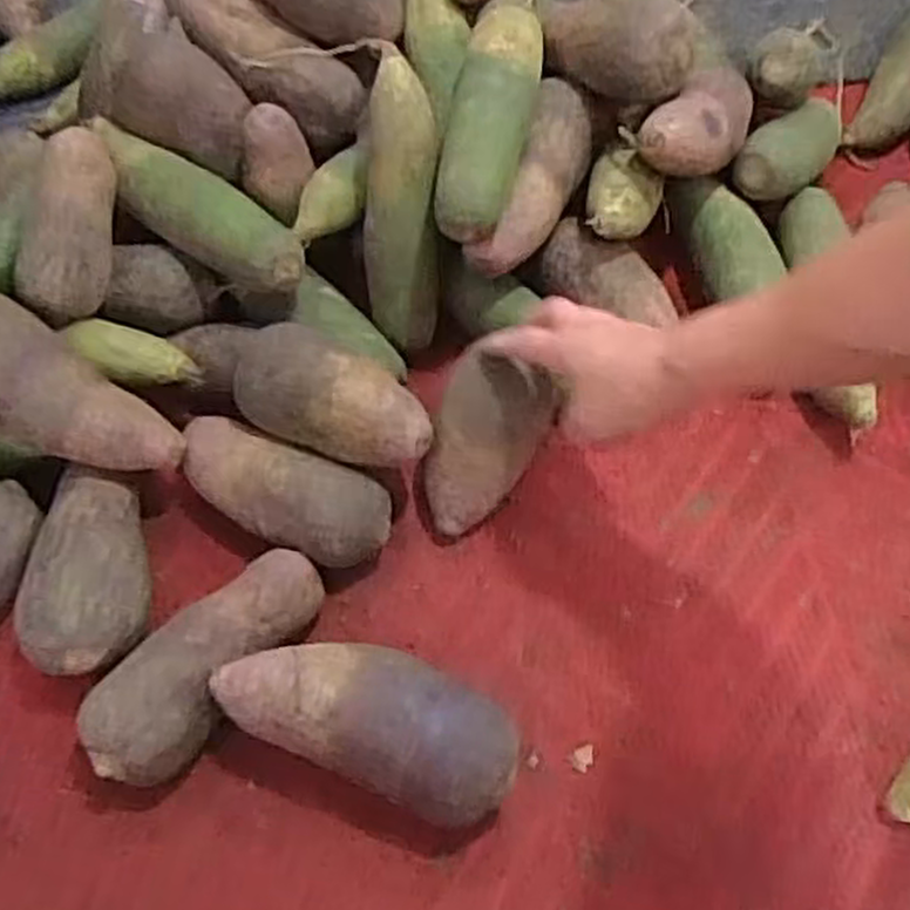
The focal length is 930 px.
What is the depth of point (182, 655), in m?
0.534
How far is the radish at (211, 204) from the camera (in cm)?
66.9
